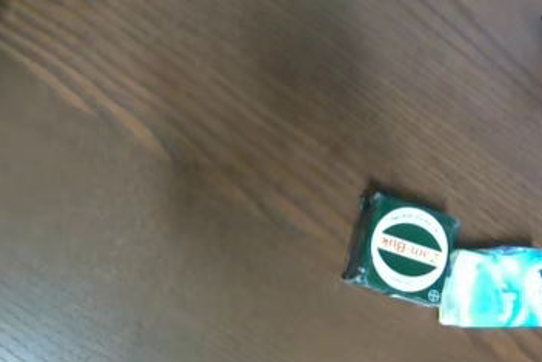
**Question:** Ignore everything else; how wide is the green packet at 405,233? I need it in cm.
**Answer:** Best guess: 6.3 cm.

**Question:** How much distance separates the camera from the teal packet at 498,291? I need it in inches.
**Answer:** The camera is 13.1 in from the teal packet at 498,291.

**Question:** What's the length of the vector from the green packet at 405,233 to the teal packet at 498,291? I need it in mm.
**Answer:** Around 74 mm, point to point.

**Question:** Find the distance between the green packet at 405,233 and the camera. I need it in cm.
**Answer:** Its depth is about 33.2 cm.

